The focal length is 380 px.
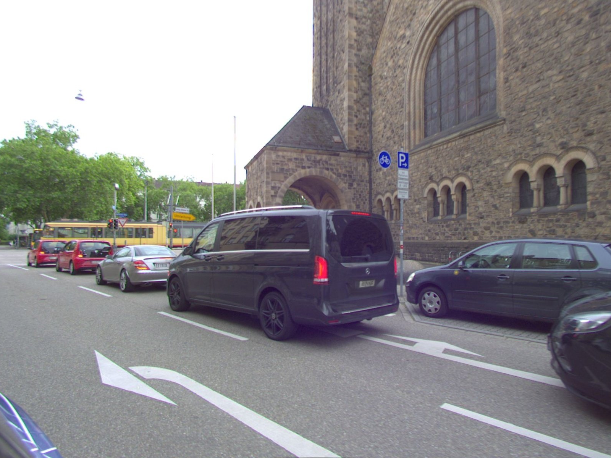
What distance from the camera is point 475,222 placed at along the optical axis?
16.1 m

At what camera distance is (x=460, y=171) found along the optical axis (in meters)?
17.1

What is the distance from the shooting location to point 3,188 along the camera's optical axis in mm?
61841

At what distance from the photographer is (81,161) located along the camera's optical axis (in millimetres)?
69204

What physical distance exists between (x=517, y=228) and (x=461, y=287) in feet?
30.7

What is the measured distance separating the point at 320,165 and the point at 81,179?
2195 inches

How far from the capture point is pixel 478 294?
6.21 metres

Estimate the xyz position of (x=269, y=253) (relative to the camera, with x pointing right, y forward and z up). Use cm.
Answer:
(-51, 562, -35)

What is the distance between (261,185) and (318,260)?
19.5 meters

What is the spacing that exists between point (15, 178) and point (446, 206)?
65.7 metres

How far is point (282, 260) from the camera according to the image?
5.29m

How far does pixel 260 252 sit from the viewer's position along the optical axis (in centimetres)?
568

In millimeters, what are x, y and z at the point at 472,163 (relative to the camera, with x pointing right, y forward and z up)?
(7298, 16327, 2787)

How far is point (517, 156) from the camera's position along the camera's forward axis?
14095 millimetres

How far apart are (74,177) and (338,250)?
6938cm

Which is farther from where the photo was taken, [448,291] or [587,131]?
[587,131]

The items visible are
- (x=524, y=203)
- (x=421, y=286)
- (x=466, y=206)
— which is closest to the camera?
(x=421, y=286)

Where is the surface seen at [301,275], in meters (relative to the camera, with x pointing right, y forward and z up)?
(-0.04, 4.99, -0.59)

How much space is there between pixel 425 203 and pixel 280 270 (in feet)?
51.4

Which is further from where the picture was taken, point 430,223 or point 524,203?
point 430,223

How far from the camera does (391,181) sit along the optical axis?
74.0 ft

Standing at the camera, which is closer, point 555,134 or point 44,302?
point 44,302

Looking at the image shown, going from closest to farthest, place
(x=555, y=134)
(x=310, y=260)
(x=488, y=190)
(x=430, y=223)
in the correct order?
1. (x=310, y=260)
2. (x=555, y=134)
3. (x=488, y=190)
4. (x=430, y=223)
